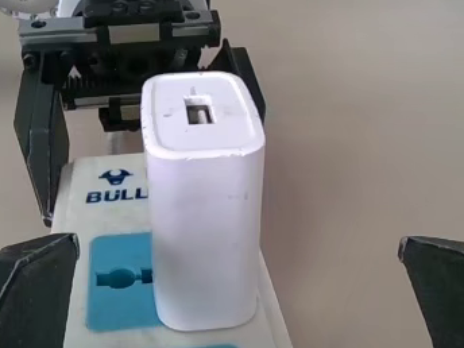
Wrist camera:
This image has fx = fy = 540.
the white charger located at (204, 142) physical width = 22 mm
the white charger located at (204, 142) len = 61 mm
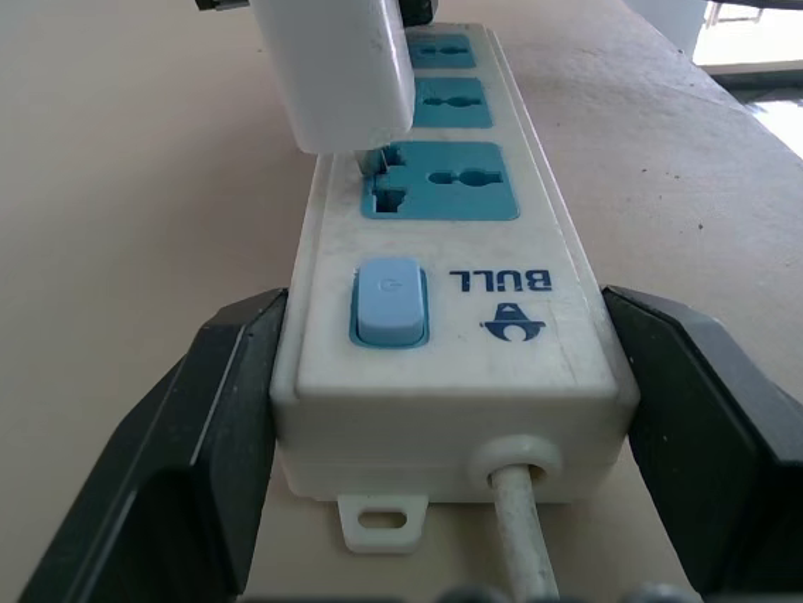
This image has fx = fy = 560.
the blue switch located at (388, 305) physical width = 12 mm
